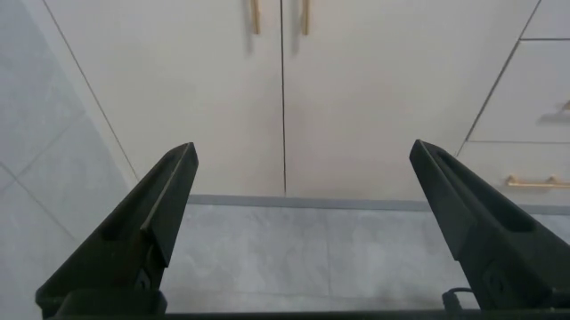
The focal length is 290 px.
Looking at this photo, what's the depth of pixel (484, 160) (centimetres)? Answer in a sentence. Pixel (484, 160) has a depth from the camera of 64.6 cm.
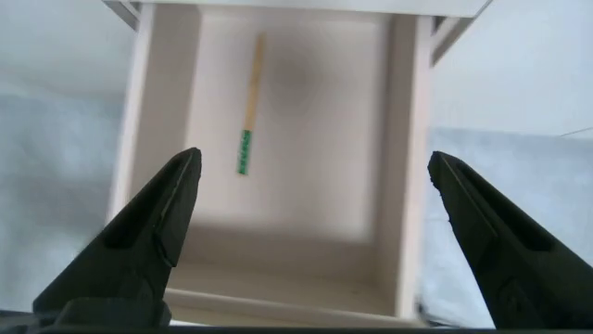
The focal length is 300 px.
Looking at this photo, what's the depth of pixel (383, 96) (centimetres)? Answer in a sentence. Pixel (383, 96) has a depth from the camera of 49.1 cm.
